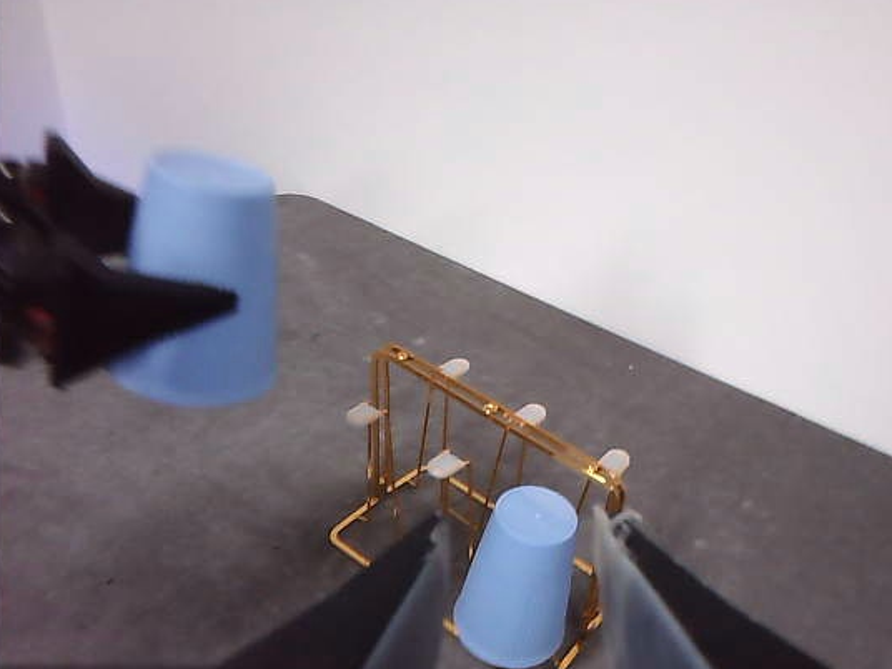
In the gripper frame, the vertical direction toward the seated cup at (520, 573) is down.
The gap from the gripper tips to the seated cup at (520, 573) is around 360mm.
